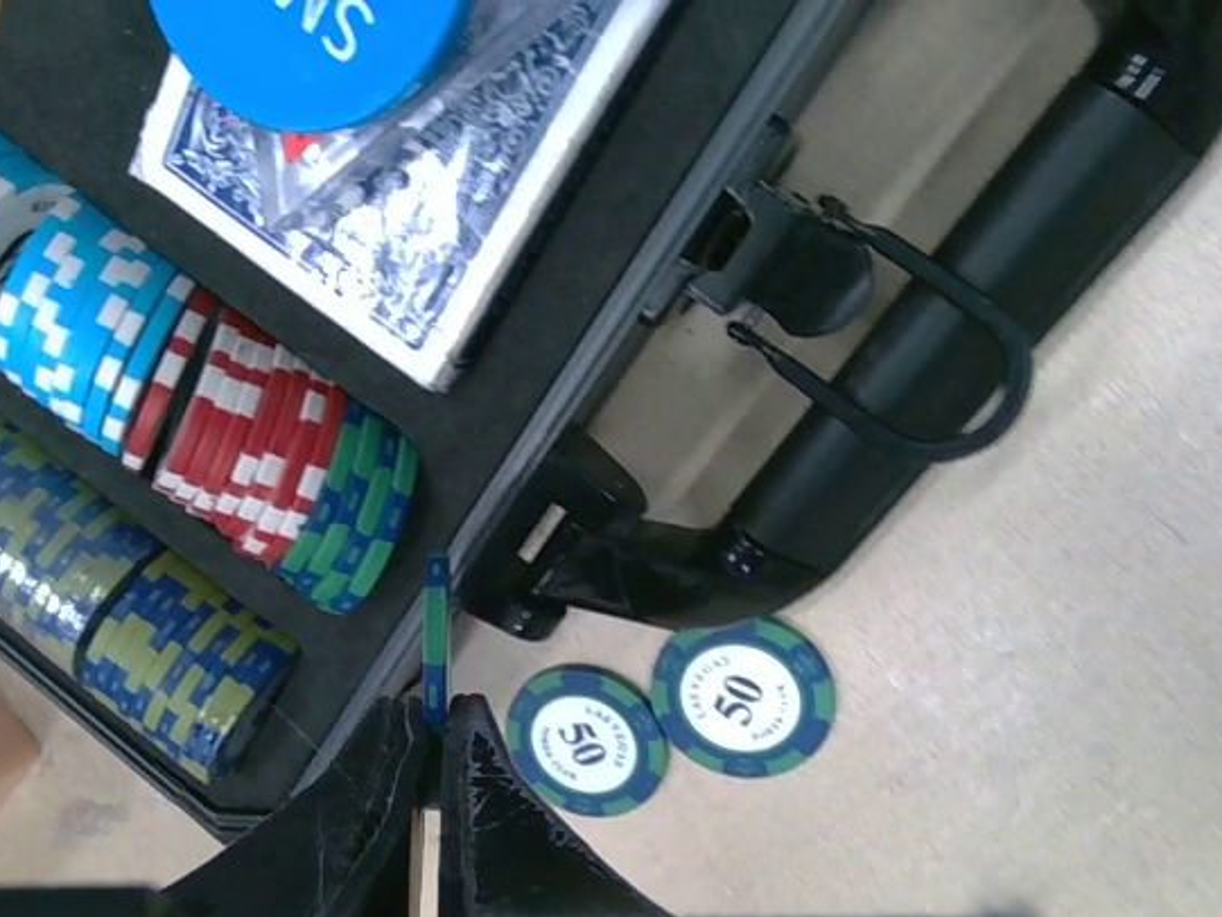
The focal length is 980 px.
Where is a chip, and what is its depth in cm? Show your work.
Location: (744, 678)
Edges: (657, 715), (831, 686)
Size in the image = √((831 - 657)² + (715 - 686)²) = 176 px
True size ≈ 3.9 cm
Distance from the camera = focal length × true size / size in the image = 980 × 3.9 / 176 = 21.7 cm
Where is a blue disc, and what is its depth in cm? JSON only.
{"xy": [310, 66], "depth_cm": 12.9}
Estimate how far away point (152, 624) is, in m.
0.189
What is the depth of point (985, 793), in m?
0.204
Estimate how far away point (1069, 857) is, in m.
0.202
